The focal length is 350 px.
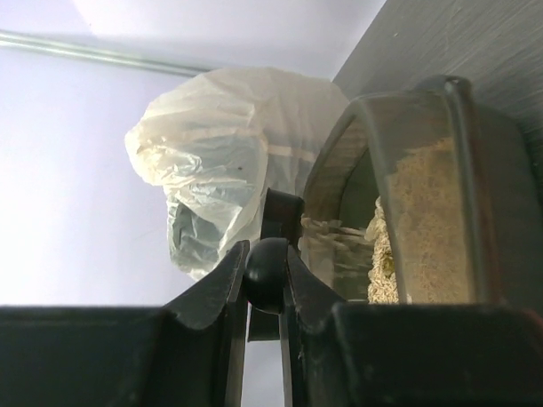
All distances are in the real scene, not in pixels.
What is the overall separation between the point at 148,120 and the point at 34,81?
754 mm

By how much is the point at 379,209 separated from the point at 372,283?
0.283 feet

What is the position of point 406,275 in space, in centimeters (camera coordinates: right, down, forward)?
(7.2, 3.8, 18.6)

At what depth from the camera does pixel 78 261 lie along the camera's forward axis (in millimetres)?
862

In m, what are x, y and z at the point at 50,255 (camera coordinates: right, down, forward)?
(-0.548, 0.129, 0.852)

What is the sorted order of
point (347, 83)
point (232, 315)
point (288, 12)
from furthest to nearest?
point (347, 83)
point (288, 12)
point (232, 315)

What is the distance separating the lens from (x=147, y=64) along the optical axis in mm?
915

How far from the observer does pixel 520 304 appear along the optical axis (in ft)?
0.580

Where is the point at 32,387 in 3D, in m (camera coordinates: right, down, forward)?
(-0.021, 0.016, 0.030)

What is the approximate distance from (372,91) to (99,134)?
694 mm

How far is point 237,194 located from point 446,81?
0.653 feet

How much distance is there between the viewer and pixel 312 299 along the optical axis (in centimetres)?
8.4

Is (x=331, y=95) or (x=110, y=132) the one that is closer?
(x=331, y=95)

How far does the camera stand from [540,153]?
22.5cm

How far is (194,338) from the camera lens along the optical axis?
4.6 cm

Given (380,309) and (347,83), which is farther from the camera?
(347,83)

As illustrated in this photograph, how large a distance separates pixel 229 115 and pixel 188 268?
22.3 centimetres

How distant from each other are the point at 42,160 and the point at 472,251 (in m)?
0.978

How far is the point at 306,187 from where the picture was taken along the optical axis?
1.321 feet

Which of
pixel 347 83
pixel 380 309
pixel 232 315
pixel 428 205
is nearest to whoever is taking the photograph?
pixel 380 309

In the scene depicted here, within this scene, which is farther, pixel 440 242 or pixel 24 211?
pixel 24 211

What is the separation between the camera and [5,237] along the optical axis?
839 mm

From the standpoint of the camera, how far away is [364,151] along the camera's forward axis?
370 millimetres
